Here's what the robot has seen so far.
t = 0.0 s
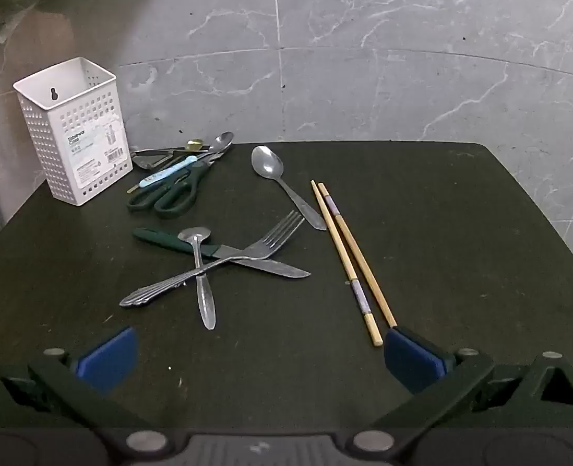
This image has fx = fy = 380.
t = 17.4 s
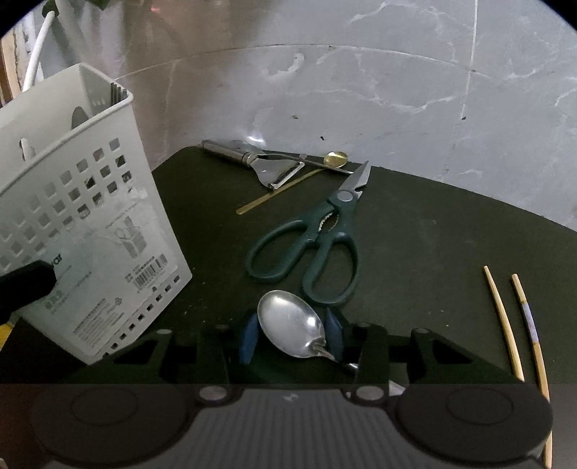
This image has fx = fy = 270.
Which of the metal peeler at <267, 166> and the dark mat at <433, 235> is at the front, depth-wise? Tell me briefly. Closer: the dark mat
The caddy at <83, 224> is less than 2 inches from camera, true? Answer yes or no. no
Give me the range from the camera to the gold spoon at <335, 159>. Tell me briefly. Maybe 11.3 inches.
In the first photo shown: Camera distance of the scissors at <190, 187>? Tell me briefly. 18.0 inches from the camera.
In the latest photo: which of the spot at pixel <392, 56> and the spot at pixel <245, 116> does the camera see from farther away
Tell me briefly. Farther: the spot at pixel <245, 116>
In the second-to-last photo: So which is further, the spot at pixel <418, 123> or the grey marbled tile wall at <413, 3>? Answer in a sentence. I'd go with the spot at pixel <418, 123>.
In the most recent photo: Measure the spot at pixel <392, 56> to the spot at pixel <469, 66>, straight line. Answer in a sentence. The distance is about 3.1 inches.
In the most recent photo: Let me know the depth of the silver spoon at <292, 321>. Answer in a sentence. The depth is 5.1 inches.
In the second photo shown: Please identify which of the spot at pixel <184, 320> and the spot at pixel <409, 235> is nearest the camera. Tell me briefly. Going with the spot at pixel <184, 320>.
